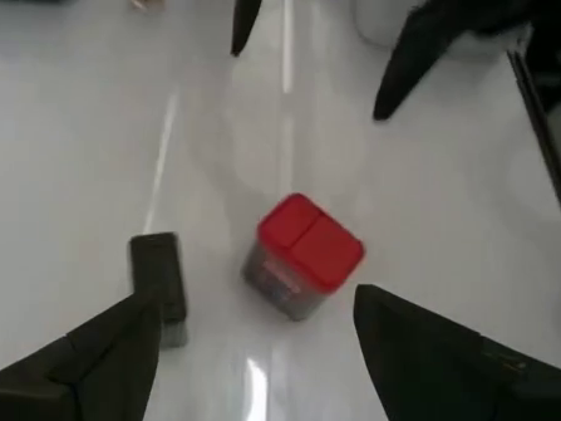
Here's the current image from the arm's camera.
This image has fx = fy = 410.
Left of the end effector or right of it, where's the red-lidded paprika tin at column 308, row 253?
Right
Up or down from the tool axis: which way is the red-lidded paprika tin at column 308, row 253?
Down
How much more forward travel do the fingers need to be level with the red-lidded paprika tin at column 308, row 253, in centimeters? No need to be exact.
Approx. 14cm
